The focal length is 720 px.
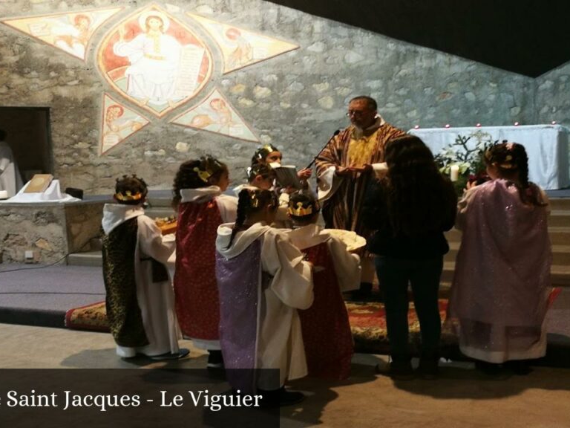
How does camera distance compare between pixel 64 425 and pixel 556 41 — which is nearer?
pixel 64 425

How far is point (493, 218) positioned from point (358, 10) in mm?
7570

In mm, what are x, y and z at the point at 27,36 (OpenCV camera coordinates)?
(-4065, -2800, 11554)

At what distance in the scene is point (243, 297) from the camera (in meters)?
3.52

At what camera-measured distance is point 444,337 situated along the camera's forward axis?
14.1 feet

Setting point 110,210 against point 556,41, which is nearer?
point 110,210

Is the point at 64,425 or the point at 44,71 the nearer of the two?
the point at 64,425

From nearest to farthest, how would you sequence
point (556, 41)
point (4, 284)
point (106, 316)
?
point (106, 316) < point (4, 284) < point (556, 41)

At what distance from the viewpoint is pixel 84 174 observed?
38.4 feet

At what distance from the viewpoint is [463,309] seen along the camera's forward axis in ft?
12.9

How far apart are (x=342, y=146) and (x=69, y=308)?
249 cm

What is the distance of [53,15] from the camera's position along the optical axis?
11528 millimetres

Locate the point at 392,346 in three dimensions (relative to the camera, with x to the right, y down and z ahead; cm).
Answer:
(59, 72, 393)

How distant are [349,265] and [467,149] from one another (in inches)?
192

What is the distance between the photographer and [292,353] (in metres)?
3.54

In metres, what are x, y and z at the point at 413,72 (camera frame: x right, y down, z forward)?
(1.90, -2.10, 10.72)

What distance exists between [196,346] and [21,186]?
8.76 metres

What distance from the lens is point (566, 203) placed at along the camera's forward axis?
6.96m

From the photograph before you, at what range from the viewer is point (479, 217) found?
389 cm

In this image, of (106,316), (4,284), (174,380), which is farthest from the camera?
(4,284)

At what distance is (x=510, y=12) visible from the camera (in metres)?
9.92

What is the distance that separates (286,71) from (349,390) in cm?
800

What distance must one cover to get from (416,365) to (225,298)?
1322 mm
